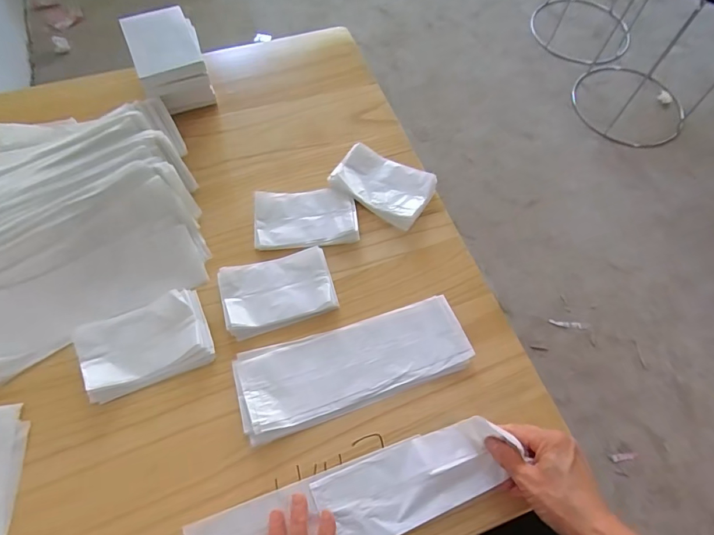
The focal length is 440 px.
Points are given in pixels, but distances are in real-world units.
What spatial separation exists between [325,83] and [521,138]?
836 millimetres

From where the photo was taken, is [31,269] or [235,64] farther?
[235,64]

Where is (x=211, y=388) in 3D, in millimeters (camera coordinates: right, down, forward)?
(-158, 132, 478)

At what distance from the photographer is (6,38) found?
118.0 centimetres

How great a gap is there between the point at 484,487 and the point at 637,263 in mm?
871

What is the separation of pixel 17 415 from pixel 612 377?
104.7 centimetres

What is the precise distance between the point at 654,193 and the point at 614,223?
0.152 metres

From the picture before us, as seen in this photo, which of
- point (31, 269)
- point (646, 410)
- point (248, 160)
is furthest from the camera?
point (646, 410)

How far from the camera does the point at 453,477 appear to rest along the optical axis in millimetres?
440

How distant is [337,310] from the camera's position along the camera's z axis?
1.722 ft

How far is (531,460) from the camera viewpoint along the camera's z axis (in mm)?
408

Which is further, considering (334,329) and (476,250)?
(476,250)

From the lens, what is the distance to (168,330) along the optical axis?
0.492 meters

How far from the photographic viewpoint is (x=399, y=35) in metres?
1.440

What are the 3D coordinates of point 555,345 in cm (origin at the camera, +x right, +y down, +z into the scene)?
(44.7, 17.6, 99.0)

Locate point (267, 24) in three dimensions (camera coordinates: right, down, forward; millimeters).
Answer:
(-298, -809, 1467)

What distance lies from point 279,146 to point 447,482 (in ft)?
1.558

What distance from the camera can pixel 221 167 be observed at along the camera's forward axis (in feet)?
1.981

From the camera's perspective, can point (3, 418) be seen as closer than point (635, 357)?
Yes

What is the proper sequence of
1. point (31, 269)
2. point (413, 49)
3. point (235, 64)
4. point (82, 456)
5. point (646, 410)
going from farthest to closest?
point (413, 49) → point (646, 410) → point (235, 64) → point (31, 269) → point (82, 456)

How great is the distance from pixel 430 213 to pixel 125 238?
37.7 cm

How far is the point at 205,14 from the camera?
1.366 metres

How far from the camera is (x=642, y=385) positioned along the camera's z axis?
956mm
